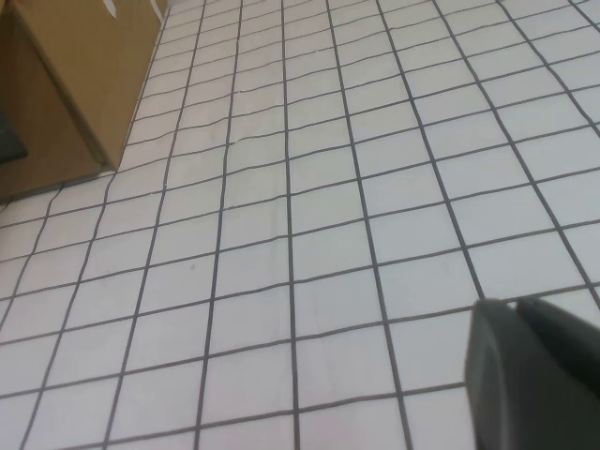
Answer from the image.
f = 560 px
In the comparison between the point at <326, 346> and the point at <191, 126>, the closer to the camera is the point at <326, 346>.
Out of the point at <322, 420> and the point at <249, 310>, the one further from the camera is the point at <249, 310>.
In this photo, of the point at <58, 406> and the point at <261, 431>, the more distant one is the point at <58, 406>.
